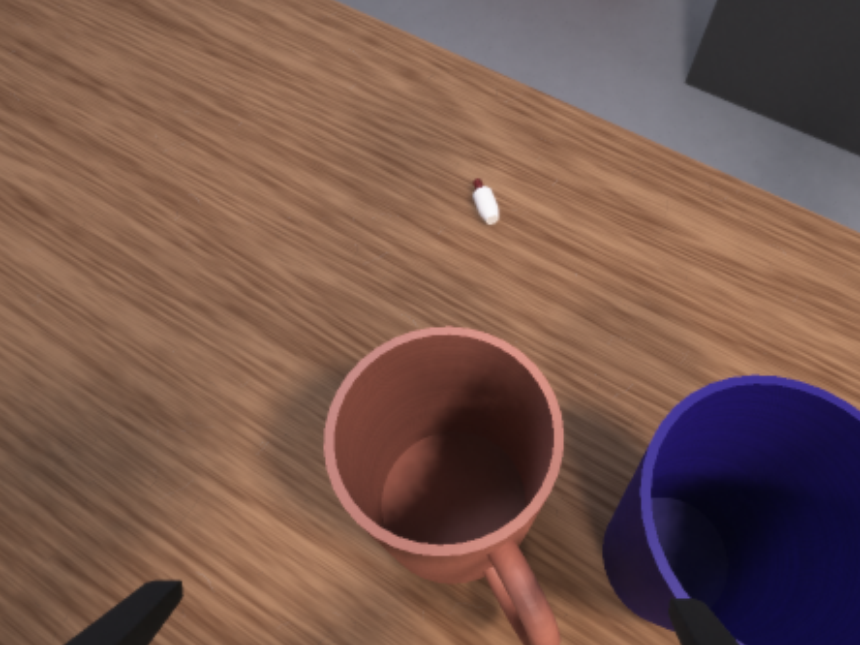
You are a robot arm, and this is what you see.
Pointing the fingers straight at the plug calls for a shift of 1.1 cm to the right and 8.8 cm up.
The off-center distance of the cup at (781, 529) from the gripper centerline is 12.7 cm to the right.
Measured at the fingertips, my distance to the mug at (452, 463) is 15.0 cm.
